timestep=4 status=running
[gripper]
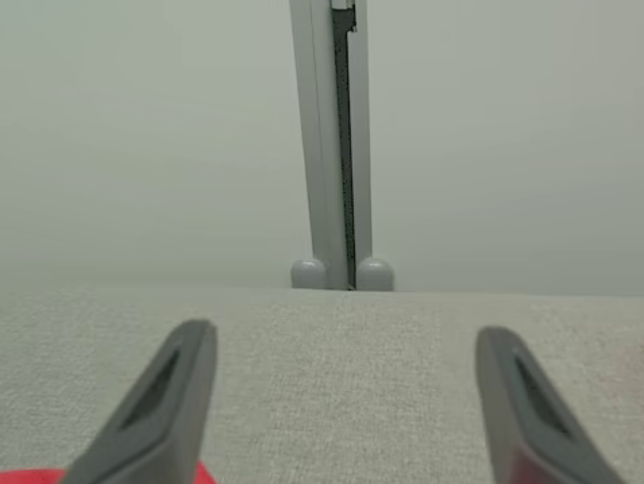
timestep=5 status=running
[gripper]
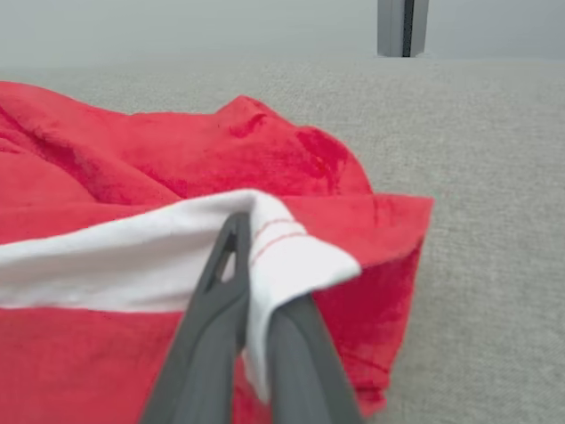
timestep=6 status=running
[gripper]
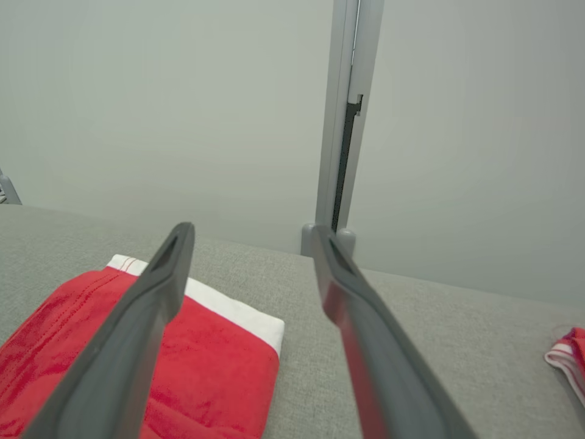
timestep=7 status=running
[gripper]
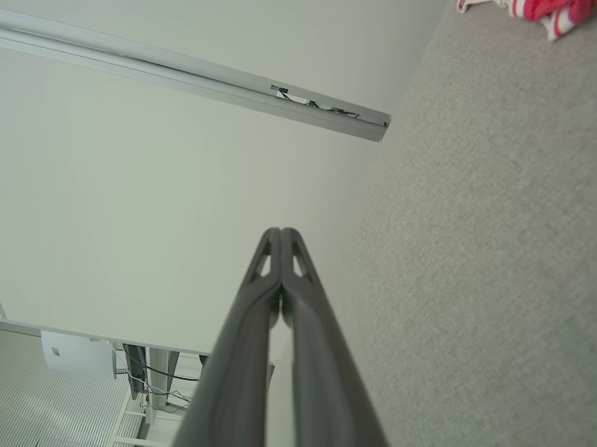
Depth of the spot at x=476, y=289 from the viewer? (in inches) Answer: 7 inches
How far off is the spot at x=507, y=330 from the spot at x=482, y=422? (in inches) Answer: 2 inches
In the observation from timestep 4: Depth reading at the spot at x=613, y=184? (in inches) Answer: 25 inches
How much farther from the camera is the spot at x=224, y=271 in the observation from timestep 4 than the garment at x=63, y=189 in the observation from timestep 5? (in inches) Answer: 21 inches
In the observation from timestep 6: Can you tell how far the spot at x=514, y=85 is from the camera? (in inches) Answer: 18 inches
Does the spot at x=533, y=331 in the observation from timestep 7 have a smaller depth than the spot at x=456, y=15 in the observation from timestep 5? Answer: yes
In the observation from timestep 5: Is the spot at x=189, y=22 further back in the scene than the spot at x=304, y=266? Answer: yes
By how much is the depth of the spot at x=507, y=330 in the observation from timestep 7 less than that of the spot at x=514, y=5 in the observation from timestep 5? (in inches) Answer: 15 inches
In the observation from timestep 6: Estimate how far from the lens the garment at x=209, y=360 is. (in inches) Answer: 8 inches
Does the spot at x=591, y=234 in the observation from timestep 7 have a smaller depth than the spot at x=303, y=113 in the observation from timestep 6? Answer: yes
